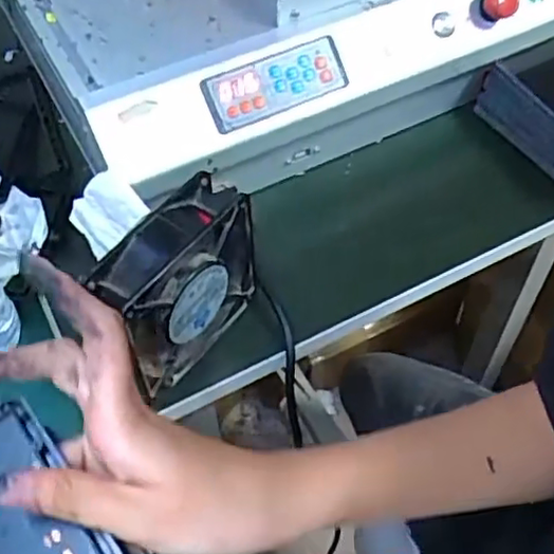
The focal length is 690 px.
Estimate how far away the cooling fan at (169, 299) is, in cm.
47.0
